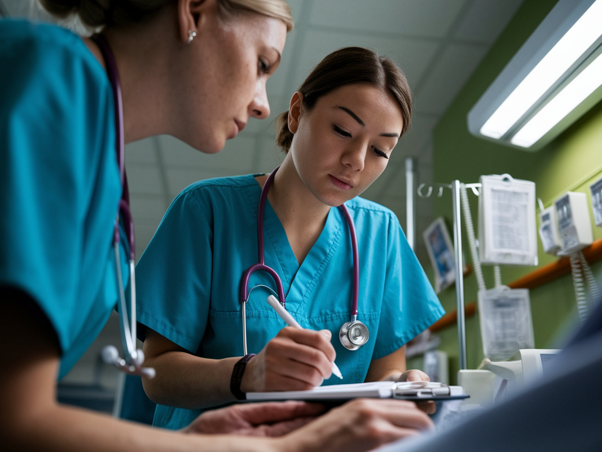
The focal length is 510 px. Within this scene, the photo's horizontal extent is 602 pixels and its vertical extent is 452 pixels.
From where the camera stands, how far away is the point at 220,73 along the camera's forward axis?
73 centimetres

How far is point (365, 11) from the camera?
8.18 ft

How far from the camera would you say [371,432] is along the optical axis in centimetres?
44

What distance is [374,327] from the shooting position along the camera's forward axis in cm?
116

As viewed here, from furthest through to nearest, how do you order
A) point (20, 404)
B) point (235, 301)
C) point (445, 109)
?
point (445, 109), point (235, 301), point (20, 404)

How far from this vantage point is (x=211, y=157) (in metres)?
3.79

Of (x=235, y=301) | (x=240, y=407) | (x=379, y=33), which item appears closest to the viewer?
(x=240, y=407)

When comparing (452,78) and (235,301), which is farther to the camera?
(452,78)

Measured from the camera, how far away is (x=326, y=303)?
1.13 meters

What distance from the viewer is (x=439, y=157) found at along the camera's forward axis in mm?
3269

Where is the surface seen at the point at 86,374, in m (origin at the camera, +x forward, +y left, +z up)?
(11.75, 4.94, -3.40)

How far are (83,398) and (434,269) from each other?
24.5 ft

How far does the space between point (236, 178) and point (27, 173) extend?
83 cm

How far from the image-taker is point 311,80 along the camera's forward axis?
127cm

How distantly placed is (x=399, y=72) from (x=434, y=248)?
2.26m

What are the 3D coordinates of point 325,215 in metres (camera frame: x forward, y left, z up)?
(1.28, -0.06, 0.03)

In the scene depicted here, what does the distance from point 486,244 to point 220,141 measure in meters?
1.30

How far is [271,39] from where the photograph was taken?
800 mm

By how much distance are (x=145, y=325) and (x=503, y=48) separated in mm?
2317

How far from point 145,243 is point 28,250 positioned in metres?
5.48

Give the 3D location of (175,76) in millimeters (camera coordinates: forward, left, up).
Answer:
(713, 175, 208)

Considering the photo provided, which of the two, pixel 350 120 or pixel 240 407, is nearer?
pixel 240 407
